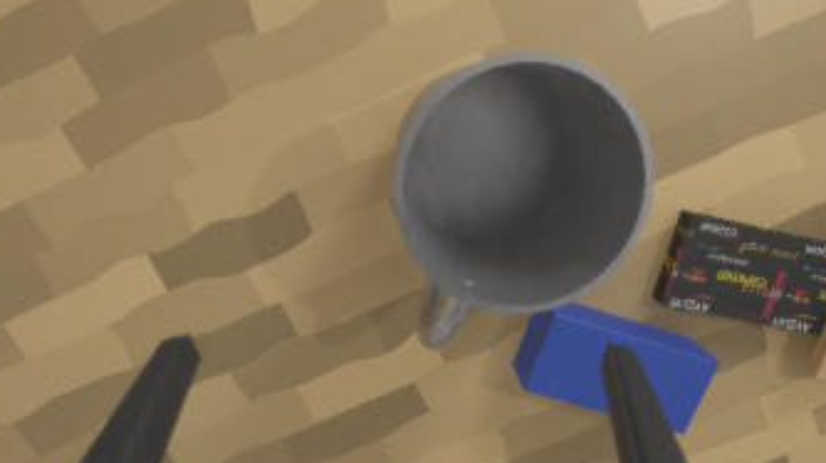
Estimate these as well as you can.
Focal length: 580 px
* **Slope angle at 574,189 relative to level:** 90°
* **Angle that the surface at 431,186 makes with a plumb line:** 90°
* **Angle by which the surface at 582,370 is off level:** 0°
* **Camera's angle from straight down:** 14°
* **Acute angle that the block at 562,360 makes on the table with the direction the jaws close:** 18°
